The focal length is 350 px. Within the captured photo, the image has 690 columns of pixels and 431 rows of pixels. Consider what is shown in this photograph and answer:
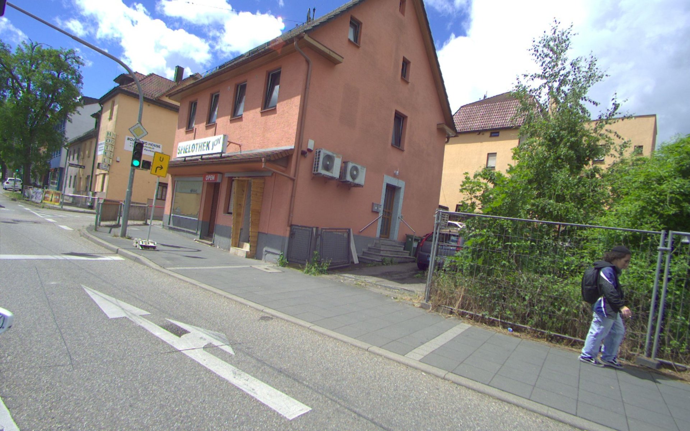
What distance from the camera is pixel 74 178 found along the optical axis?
34.4 meters

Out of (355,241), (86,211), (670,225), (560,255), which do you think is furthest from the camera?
(86,211)

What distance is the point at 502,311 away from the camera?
653cm

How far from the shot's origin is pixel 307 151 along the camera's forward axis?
36.0ft

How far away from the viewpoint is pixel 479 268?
6926 mm

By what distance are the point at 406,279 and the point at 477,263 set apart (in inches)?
147

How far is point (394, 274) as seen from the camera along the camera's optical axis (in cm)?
1126

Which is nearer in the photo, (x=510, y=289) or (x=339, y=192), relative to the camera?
(x=510, y=289)

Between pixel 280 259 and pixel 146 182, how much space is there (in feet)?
70.9

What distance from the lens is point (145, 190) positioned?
2693 centimetres

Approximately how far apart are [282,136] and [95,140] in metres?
26.5

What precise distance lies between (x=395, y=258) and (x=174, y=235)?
9747mm

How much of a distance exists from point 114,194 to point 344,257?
70.2ft

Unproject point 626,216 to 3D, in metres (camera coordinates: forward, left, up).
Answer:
(6.60, -5.21, 0.15)

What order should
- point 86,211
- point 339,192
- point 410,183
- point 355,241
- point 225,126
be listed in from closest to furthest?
point 339,192
point 355,241
point 225,126
point 410,183
point 86,211

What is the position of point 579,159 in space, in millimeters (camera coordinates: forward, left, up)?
(8152, -5345, 1451)

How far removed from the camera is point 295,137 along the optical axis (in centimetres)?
1066

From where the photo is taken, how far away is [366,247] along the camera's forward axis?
1326 centimetres

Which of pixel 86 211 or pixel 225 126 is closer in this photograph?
pixel 225 126

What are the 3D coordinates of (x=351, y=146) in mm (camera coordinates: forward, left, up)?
(12339, -165, 2625)

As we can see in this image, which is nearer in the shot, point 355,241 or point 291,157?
point 291,157

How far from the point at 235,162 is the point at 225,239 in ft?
9.93

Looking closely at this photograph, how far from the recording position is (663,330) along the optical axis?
5381mm
